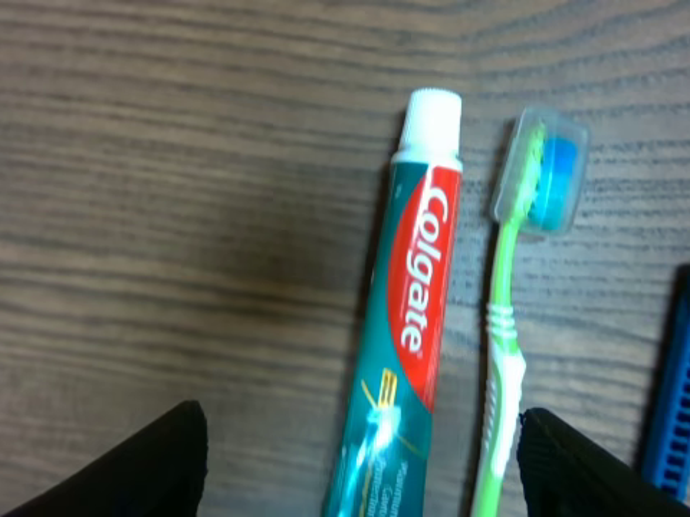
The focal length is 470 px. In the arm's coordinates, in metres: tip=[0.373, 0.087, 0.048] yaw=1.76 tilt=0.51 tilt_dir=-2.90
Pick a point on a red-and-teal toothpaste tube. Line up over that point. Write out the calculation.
Red-and-teal toothpaste tube: at (380, 473)
Spot straight below the gripper: (367, 383)
Offset right in the image ≈ 0.003 m
Offset up in the image ≈ -0.026 m
Image right, in the arm's axes = (cos(yaw), sin(yaw)) = (cos(1.76), sin(1.76)) = (-0.188, 0.982)
Image up, in the arm's axes = (-sin(yaw), cos(yaw)) = (-0.982, -0.188)
Move = offset right * image right + offset up * image up = 0.003 * (-0.188, 0.982) + (-0.026) * (-0.982, -0.188) = (0.025, 0.008) m
Target = tip + move = (0.373, 0.087) + (0.025, 0.008) = (0.398, 0.095) m
Distance to move = sqrt(0.025^2 + 0.008^2) = 0.026 m
Lined up already (within 0.02 m)? 0.026 >= 0.02, so no
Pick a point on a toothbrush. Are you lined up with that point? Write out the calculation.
Toothbrush: at (539, 187)
Spot straight below the gripper: (367, 383)
Offset right in the image ≈ 0.049 m
Offset up in the image ≈ 0.057 m
Image right, in the arm's axes = (cos(yaw), sin(yaw)) = (cos(1.76), sin(1.76)) = (-0.188, 0.982)
Image up, in the arm's axes = (-sin(yaw), cos(yaw)) = (-0.982, -0.188)
Move = offset right * image right + offset up * image up = 0.049 * (-0.188, 0.982) + 0.057 * (-0.982, -0.188) = (-0.065, 0.037) m
Target = tip + move = (0.373, 0.087) + (-0.065, 0.037) = (0.308, 0.124) m
Distance to move = sqrt((-0.065)^2 + 0.037^2) = 0.075 m
Lined up (within 0.02 m)? 0.075 >= 0.02, so no
